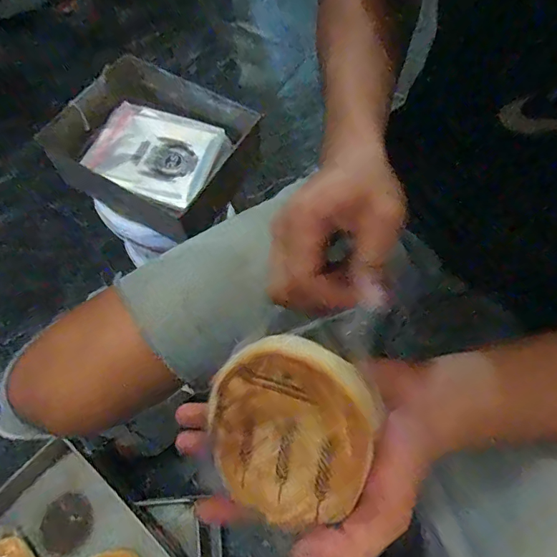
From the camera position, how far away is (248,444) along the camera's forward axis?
0.25 meters

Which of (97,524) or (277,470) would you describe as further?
(97,524)

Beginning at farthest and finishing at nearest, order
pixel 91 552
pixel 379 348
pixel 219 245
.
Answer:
1. pixel 91 552
2. pixel 219 245
3. pixel 379 348

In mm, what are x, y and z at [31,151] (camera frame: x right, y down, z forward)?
(-431, -222, 747)

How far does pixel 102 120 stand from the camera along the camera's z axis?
2.242 feet

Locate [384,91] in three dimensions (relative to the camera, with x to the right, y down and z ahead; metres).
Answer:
(0.085, -0.150, 0.342)

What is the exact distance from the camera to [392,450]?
244mm

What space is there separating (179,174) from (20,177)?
13.28 inches

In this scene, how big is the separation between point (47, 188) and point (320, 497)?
800mm

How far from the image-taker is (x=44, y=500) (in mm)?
632

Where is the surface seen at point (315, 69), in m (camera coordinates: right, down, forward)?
(0.051, -0.292, 0.596)

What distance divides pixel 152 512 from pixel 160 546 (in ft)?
0.21

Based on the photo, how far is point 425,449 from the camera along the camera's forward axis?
0.809 ft

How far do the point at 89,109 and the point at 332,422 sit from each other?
626 millimetres

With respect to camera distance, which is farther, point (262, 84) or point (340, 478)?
point (262, 84)

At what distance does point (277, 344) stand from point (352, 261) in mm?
69

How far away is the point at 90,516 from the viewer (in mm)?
633

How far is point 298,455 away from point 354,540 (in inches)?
1.93

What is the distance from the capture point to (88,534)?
620mm

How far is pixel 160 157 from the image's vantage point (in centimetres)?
65.5

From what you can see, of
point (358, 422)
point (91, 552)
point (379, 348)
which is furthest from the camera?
point (91, 552)

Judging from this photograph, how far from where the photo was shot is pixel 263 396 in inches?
9.87

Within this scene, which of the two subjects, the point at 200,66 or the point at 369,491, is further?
the point at 200,66
